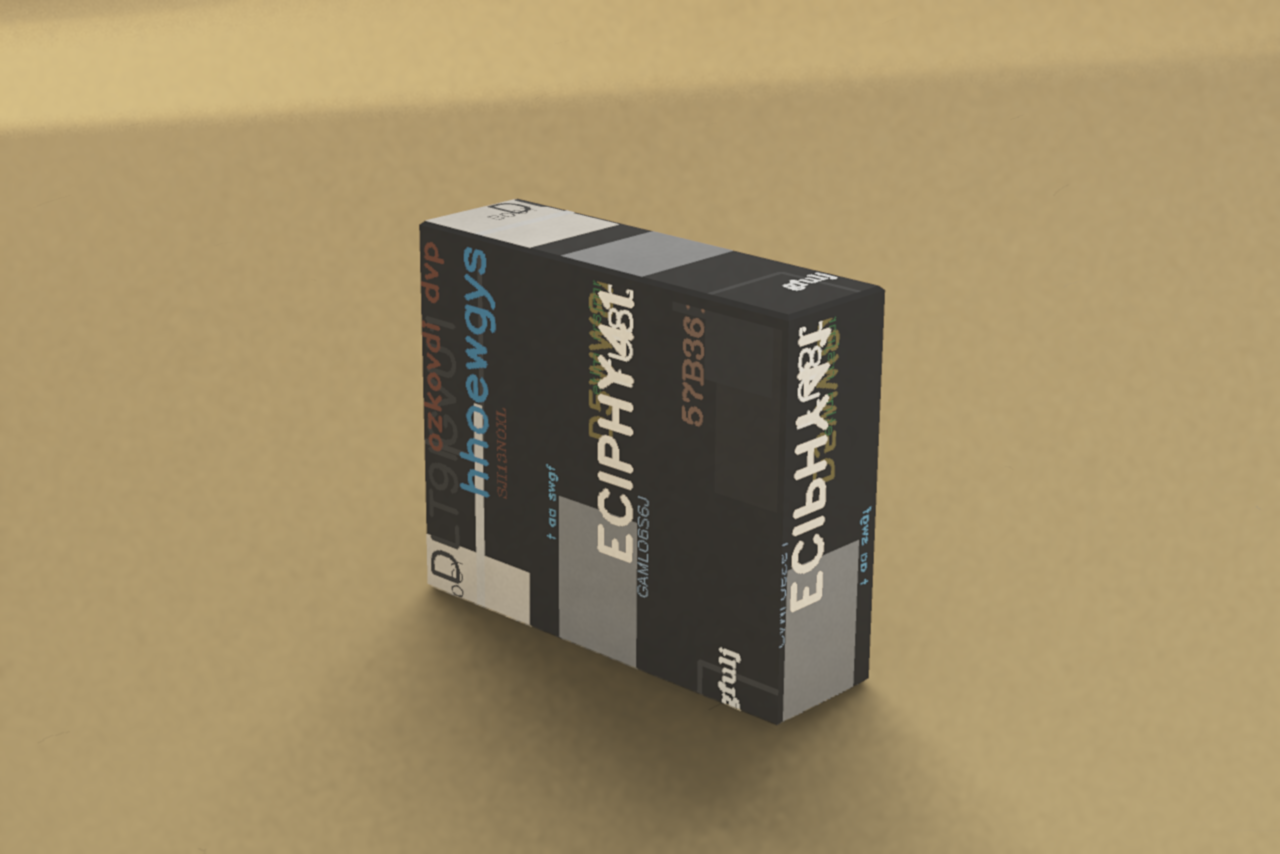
Looking at the surface at x=522, y=715 and the surface at x=1162, y=22, the camera sits closer to the surface at x=522, y=715.
In camera coordinates, the box located at x=654, y=449 has a depth of 426 millimeters.
In this image, the depth of the surface at x=498, y=366 is roughly 450 millimeters.
The surface at x=565, y=471 lies at roughly 444 millimeters from the camera.
The z-distance from the camera to the surface at x=812, y=369 is 405 millimeters.
The actual distance between the box located at x=654, y=449 and the surface at x=522, y=715 is close to 53 millimeters.
The range from the camera to the surface at x=534, y=355 is 442 millimeters.
